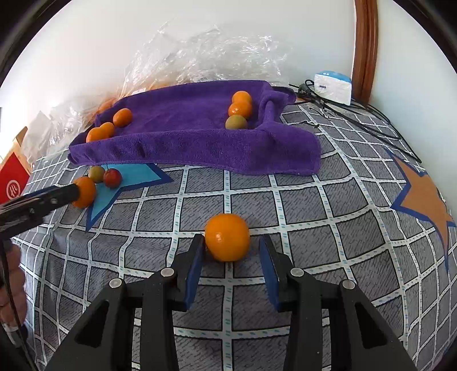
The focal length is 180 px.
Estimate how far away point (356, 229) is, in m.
0.115
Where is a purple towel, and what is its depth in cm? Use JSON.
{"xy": [176, 125], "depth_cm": 24.0}
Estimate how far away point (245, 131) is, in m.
0.154
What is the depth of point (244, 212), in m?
0.141
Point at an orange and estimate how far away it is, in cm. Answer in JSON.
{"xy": [227, 240], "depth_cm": 10.5}
